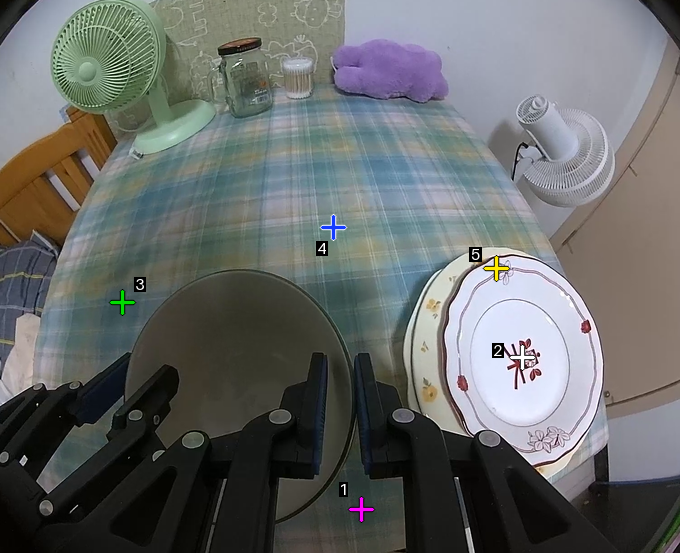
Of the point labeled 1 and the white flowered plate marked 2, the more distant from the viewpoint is the white flowered plate marked 2.
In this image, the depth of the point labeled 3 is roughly 9.3 inches.
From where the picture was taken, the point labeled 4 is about 11.4 inches away.
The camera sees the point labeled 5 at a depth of 8.3 inches.
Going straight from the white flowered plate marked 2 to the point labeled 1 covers 7.2 inches.
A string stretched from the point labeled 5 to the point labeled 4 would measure 6.5 inches.
